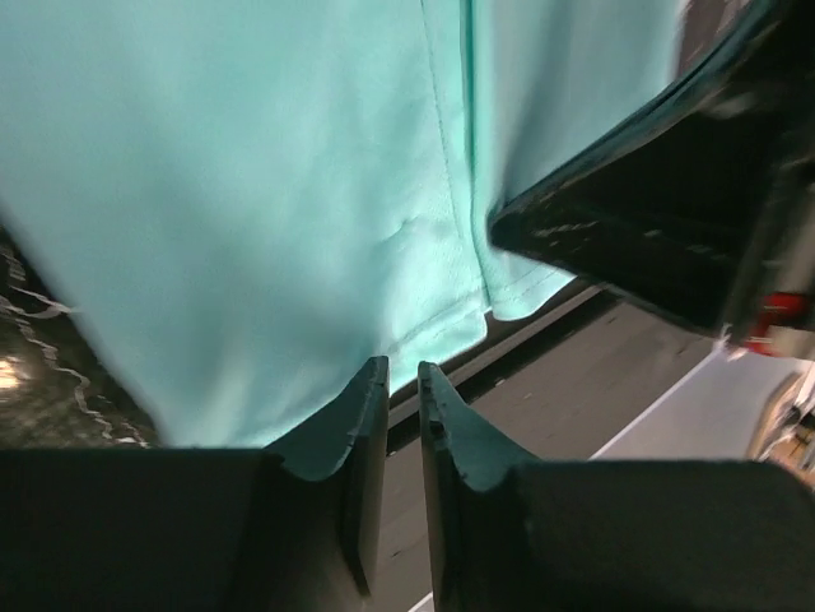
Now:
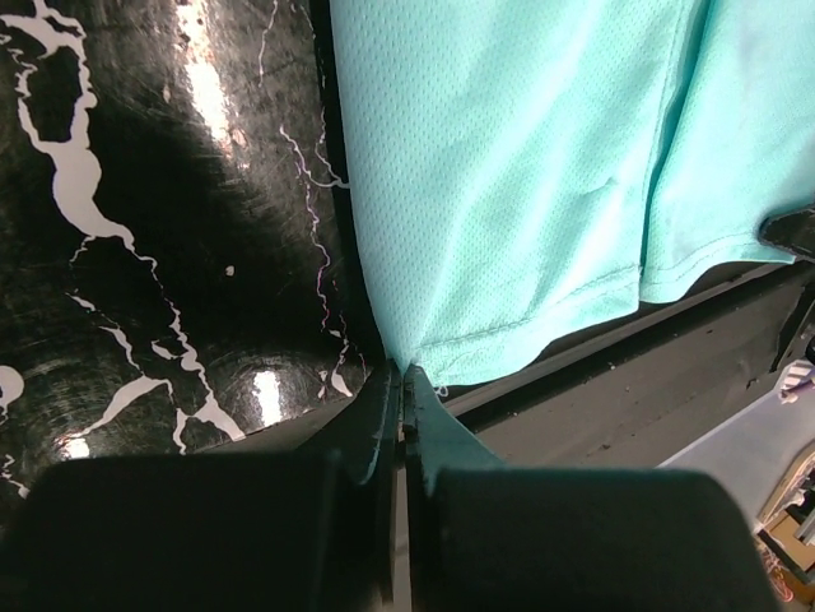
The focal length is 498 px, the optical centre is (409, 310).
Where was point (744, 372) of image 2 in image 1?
[667, 347]
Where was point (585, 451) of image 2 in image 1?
hidden
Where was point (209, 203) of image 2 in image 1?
out of view
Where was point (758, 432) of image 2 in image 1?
[711, 392]
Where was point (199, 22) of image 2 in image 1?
out of view
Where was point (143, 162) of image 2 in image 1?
out of view
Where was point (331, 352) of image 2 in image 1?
hidden
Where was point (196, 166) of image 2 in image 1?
out of view
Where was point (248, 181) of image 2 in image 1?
out of view
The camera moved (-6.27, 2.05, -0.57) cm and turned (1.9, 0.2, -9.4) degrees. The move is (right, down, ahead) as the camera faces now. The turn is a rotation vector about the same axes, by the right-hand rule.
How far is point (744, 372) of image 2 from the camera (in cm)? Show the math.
In image 1: (667, 347)
Lens distortion: small
Corrected for the turn = (667, 347) rotated by (-1.9, -0.2, 9.4) degrees = (655, 405)
Shift in x = 655 - 744 = -89 px
Pixels from centre = 655 - 409 = 246 px
Depth = (focal length * move right - pixels from centre * move ahead) / shift = (498 * (-6.27) - 246 * (-0.57)) / (-89) = (-3122.46 - (-140.22)) / (-89) = -2982.24 / (-89) = 33.5 cm
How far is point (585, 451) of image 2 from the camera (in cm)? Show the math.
In image 1: hidden, so can't triangulate
Estimated depth: about 26.3 cm
